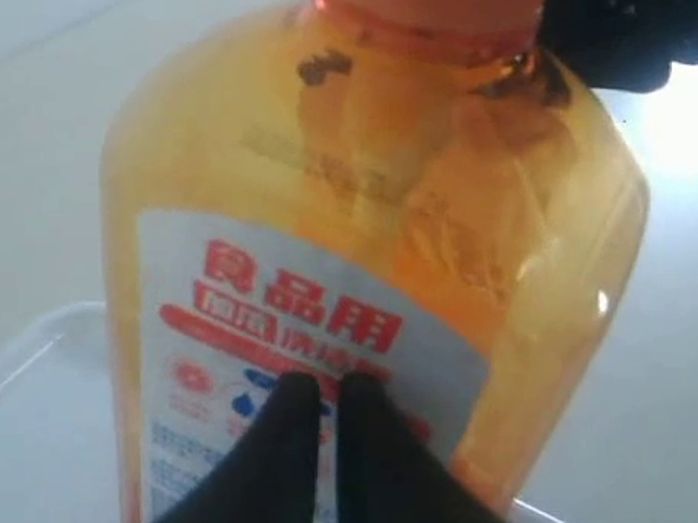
viewer distance to the spot at x=520, y=488: 291 millimetres
depth at the spot at x=651, y=124: 518 millimetres
depth of the spot at x=37, y=332: 323 millimetres
